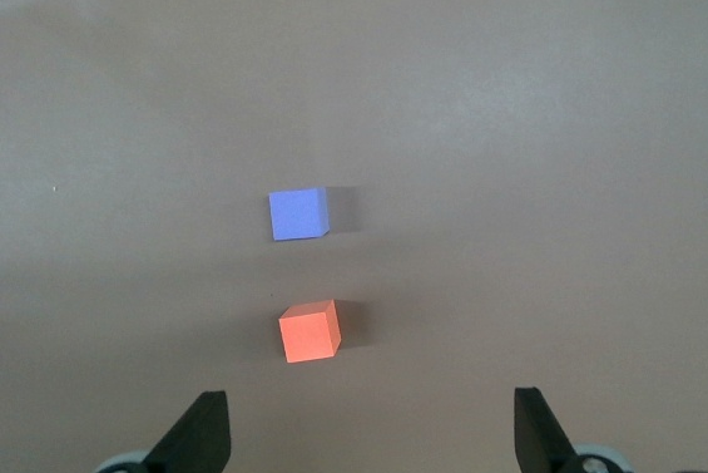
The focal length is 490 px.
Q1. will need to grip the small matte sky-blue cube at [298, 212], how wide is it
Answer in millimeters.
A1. Close to 70 millimeters.

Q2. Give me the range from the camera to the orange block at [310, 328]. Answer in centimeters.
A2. 62.2 centimeters or so.

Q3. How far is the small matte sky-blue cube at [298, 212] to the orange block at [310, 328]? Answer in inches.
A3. They're about 5.9 inches apart.

